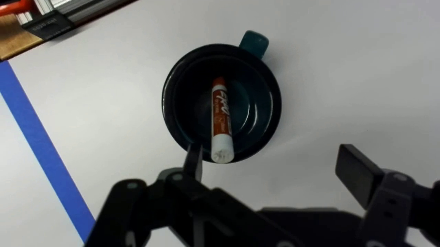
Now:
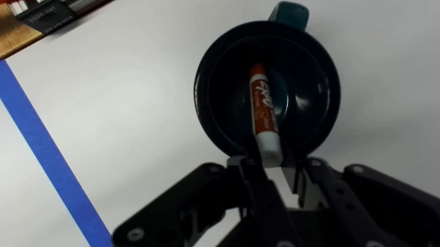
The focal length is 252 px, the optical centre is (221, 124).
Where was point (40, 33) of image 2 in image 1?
[41, 39]
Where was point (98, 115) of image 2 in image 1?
[89, 113]
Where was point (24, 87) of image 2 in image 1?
[24, 85]
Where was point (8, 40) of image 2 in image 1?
[11, 44]
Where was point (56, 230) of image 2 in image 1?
[45, 214]
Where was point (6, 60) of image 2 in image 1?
[8, 61]
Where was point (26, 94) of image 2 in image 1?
[25, 92]
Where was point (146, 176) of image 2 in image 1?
[130, 169]
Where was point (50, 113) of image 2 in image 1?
[45, 110]
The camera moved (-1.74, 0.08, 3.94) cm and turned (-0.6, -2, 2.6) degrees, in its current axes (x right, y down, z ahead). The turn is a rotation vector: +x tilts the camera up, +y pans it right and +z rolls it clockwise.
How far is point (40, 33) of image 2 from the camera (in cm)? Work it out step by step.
In image 1: (41, 39)
Lens distortion: small
With the camera's turn undone = (41, 39) rotated by (0.6, 2, -2.6) degrees = (50, 46)
Disparity in y = 46 - 33 = 13 px
Pixels from centre = 46 - 124 = -78 px
Depth = (focal length * move down - pixels from centre * move ahead) / disparity = (252 * 0.08 - (-78) * 3.94) / 13 = (20.16 - (-307.32)) / 13 = 327.48 / 13 = 25.2 cm
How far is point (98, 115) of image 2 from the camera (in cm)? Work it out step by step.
In image 1: (89, 113)
Lens distortion: small
With the camera's turn undone = (89, 113) rotated by (0.6, 2, -2.6) degrees = (100, 116)
Disparity in x = 100 - 98 = 2 px, too small to triangulate
Depth by eye ≈ 25.8 cm
